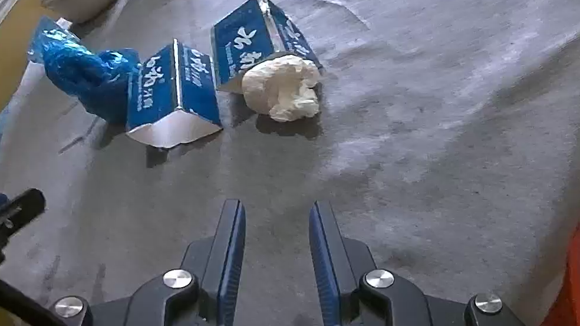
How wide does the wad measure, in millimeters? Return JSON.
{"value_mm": 55}
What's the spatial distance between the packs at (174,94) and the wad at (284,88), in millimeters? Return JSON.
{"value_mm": 88}
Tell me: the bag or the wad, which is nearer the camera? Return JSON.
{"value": "wad"}
